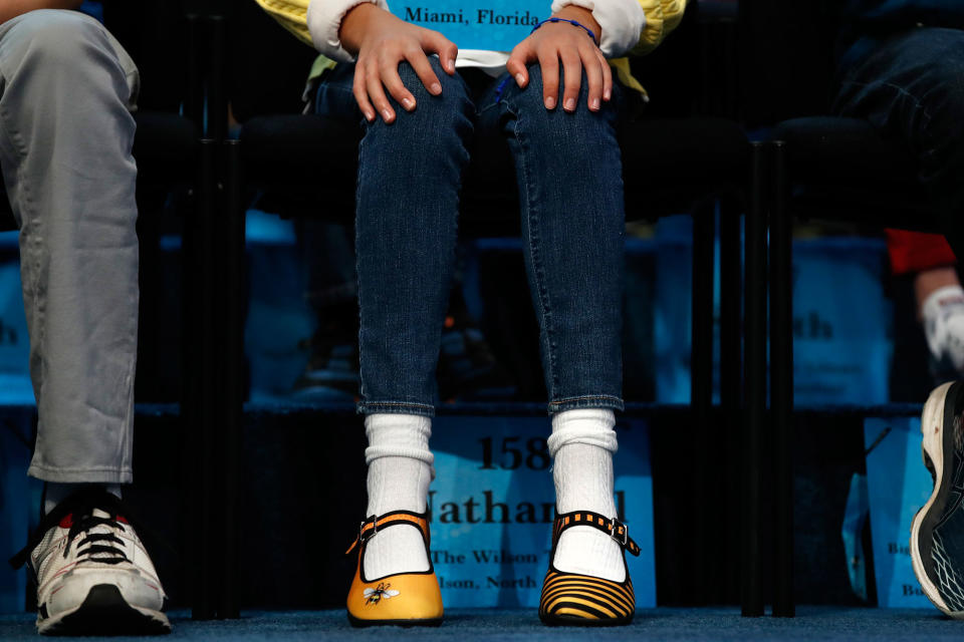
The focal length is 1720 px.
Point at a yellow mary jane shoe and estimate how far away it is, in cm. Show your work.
Pixel: (397, 586)
Edge pixels: (389, 513), (398, 624)
Span in pixels = √((398 - 389)² + (624 - 513)²) = 111 px
Real span ≈ 9.3 cm
Depth = focal length · real span / span in pixels = 1720 · 9.3 / 111 = 144.1 cm
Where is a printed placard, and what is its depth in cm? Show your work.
Pixel: (519, 509)
Edge pixels: (431, 513), (652, 501)
Span in pixels = √((652 - 431)² + (513 - 501)²) = 221 px
Real span ≈ 23.1 cm
Depth = focal length · real span / span in pixels = 1720 · 23.1 / 221 = 179.8 cm
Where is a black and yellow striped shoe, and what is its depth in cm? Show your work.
Pixel: (587, 588)
Edge pixels: (581, 625), (596, 513)
Span in pixels = √((596 - 581)² + (625 - 513)²) = 113 px
Real span ≈ 9.4 cm
Depth = focal length · real span / span in pixels = 1720 · 9.4 / 113 = 143.1 cm
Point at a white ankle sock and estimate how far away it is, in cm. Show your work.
Pixel: (584, 490)
Edge pixels: (580, 409), (594, 576)
Span in pixels = √((594 - 580)² + (576 - 409)²) = 168 px
Real span ≈ 14.4 cm
Depth = focal length · real span / span in pixels = 1720 · 14.4 / 168 = 147.4 cm
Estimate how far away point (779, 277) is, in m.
1.615
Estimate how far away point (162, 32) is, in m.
1.837
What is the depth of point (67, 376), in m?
1.423
